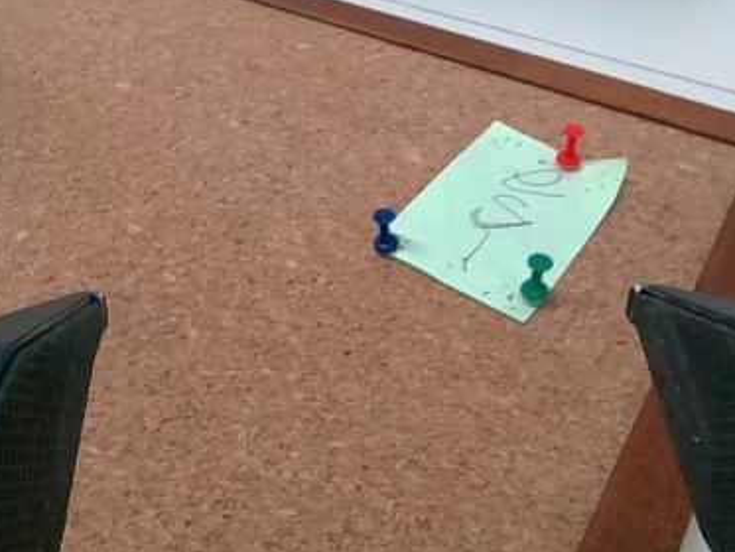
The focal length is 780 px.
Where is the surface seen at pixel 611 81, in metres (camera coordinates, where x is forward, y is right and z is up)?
(0.300, 0.092, 0.074)

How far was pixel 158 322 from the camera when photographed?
21.3 centimetres

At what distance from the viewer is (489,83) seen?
30.1 cm

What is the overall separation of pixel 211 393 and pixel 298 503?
38 mm

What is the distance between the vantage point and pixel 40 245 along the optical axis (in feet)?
0.759

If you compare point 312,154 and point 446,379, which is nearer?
point 446,379

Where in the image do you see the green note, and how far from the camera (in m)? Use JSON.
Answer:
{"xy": [509, 221], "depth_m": 0.247}

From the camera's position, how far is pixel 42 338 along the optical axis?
8.0 cm

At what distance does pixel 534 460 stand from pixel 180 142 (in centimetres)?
16.0

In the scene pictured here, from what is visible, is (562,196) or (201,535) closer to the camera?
(201,535)

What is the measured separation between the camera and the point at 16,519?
0.070 metres

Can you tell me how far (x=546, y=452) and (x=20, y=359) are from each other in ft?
0.475

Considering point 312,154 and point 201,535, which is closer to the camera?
point 201,535

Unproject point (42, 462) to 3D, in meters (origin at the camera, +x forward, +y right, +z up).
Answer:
(0.077, -0.033, -0.019)

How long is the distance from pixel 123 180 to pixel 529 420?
5.92 inches

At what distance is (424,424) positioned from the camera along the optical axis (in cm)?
19.5

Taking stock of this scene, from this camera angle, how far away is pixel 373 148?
270 mm

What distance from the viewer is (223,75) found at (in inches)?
11.83
